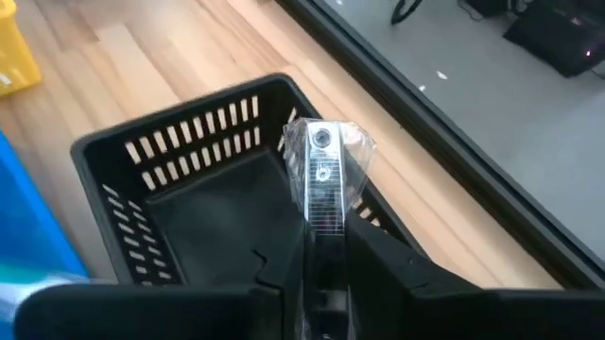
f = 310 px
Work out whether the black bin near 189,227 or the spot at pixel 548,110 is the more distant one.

spot at pixel 548,110

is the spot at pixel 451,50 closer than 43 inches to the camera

Nope.

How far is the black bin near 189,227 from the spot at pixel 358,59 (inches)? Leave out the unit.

7.3

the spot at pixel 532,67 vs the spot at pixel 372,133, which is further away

spot at pixel 532,67

